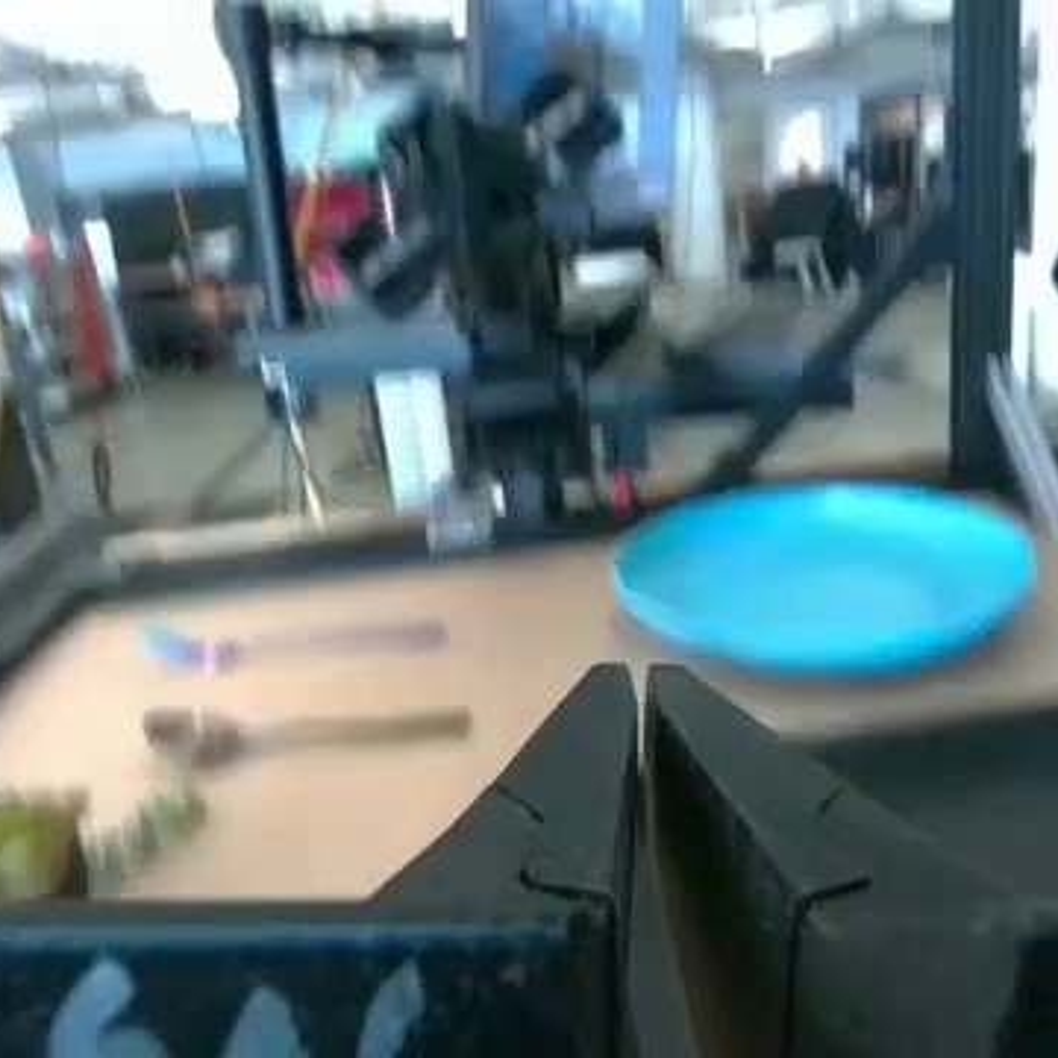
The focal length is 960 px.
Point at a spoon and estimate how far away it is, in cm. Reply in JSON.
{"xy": [201, 739], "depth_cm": 53.1}
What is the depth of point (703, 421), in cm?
135.3
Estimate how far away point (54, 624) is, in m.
0.756
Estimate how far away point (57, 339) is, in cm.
432.0
